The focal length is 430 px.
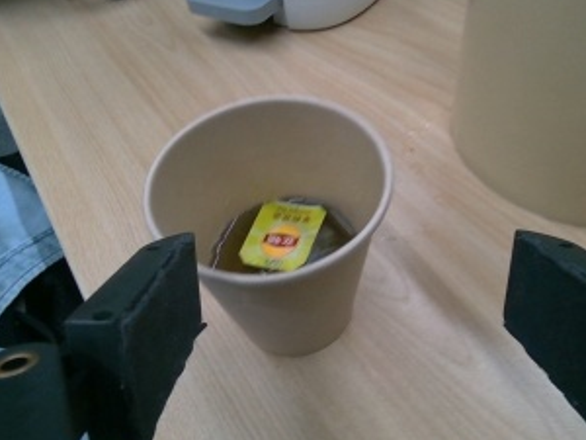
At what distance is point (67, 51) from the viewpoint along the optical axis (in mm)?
343

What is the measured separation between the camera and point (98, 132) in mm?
278

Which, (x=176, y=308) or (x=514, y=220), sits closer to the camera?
(x=176, y=308)

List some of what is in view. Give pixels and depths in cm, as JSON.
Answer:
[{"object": "yellow tea-bag tag", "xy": [284, 235], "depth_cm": 16.9}]

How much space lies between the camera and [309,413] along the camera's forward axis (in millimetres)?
162

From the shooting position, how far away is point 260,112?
0.150 meters

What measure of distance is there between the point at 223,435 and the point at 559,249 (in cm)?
13.5

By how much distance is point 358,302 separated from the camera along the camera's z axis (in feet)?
0.616

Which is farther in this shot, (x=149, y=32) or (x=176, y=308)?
(x=149, y=32)

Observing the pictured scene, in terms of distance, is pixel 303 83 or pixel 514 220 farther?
pixel 303 83

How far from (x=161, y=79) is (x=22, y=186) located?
0.458 feet

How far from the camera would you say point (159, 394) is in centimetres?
7.5

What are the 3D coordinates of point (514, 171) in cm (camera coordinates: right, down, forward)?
(10.8, -2.4, 20.1)

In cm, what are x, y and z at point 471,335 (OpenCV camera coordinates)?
(7.5, 4.9, 17.4)

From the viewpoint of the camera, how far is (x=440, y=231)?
20.6 centimetres

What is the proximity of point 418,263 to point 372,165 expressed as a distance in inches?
3.05

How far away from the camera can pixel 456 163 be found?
9.15 inches

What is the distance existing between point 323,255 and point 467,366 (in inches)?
2.94
